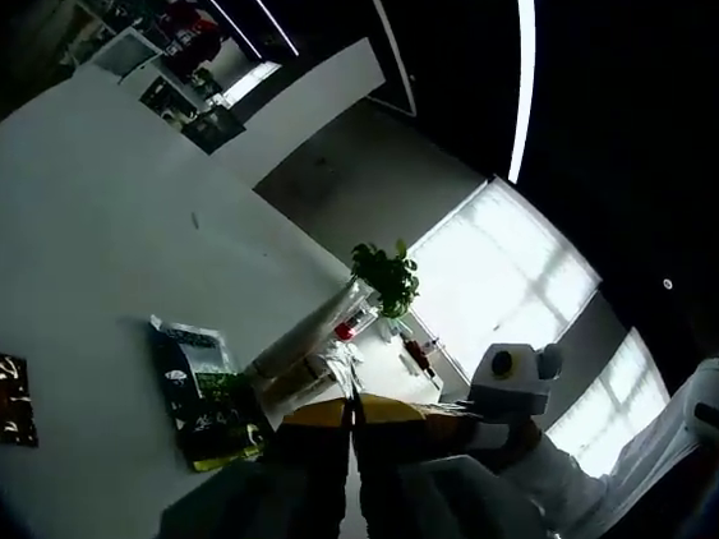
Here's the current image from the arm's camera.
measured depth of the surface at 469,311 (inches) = 98.1
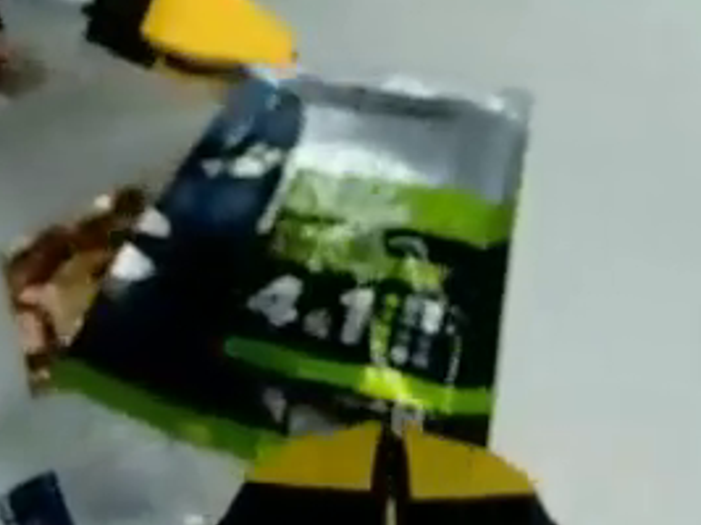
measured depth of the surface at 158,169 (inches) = 7.9
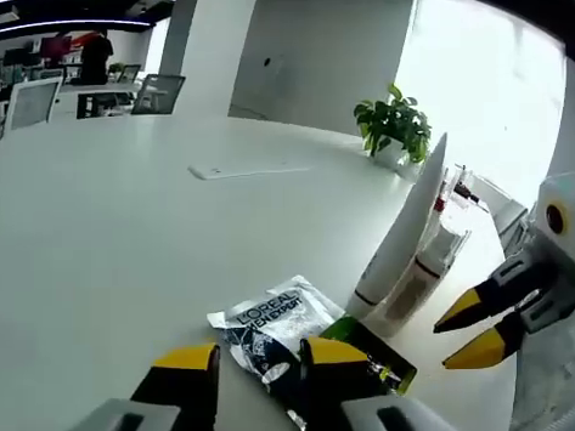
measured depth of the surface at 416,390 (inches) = 6.6
